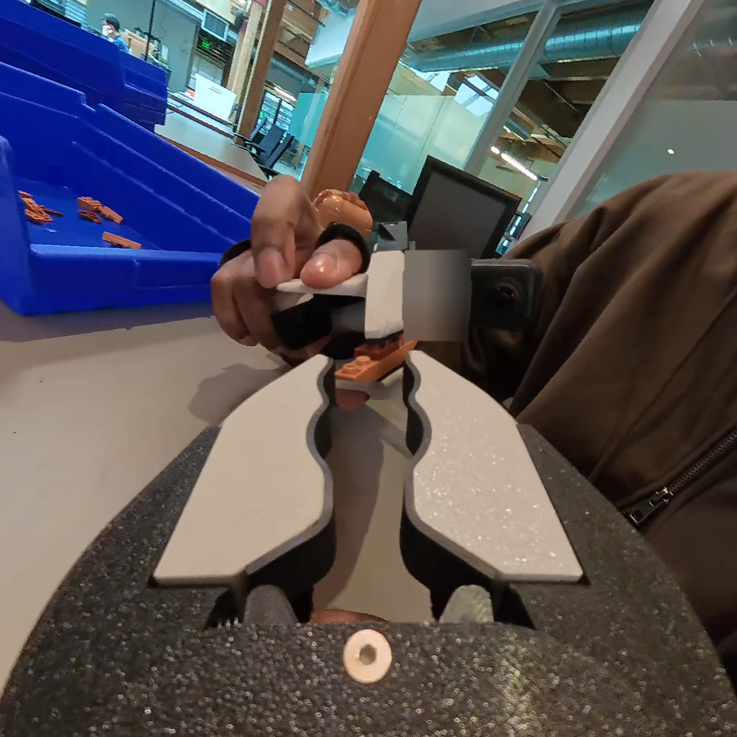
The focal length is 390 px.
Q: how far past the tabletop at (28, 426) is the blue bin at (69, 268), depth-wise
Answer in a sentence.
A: The blue bin at (69, 268) is more remote from the camera than the tabletop at (28, 426) by 2.2 in.
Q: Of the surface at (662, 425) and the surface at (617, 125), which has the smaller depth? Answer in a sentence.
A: Comparing the surface at (662, 425) and the surface at (617, 125), the smaller distance from the camera belongs to the surface at (662, 425).
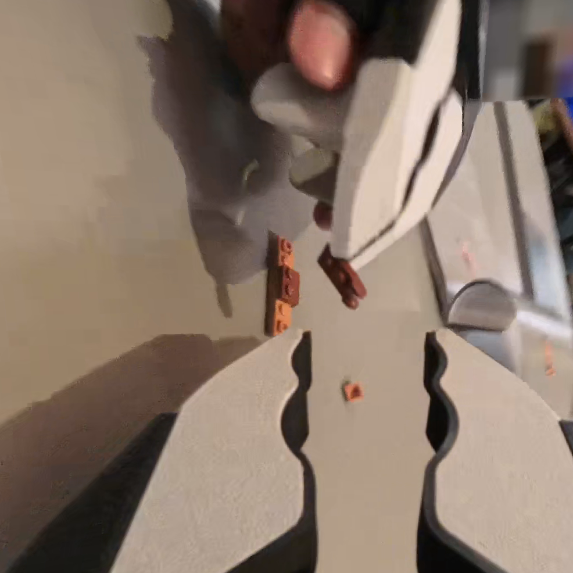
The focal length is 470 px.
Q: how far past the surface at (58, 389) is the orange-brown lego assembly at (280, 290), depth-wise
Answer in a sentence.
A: The orange-brown lego assembly at (280, 290) is more remote from the camera than the surface at (58, 389) by 2.5 in.
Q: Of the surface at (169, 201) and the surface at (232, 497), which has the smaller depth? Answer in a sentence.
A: Comparing the surface at (169, 201) and the surface at (232, 497), the smaller distance from the camera belongs to the surface at (232, 497).
